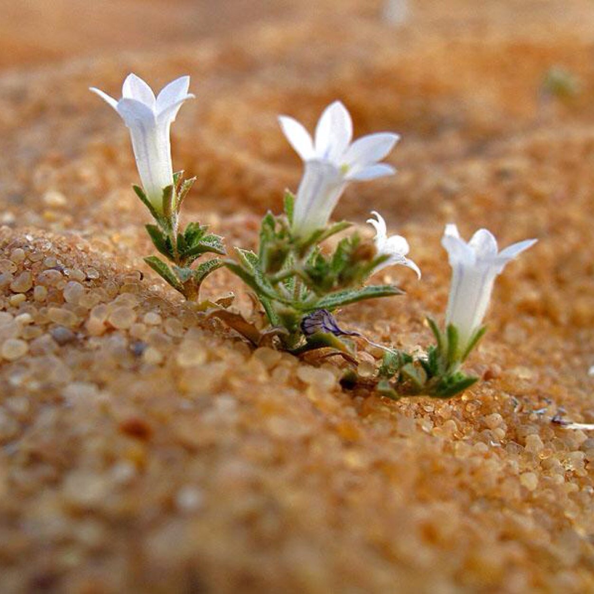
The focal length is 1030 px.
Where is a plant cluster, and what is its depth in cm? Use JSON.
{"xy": [305, 249], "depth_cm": 5.9}
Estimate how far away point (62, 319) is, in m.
0.062
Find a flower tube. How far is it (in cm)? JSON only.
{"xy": [151, 129], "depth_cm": 6.3}
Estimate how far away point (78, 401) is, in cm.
5.5
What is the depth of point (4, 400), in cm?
5.6
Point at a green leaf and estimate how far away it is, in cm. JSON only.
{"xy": [356, 296], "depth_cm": 6.2}
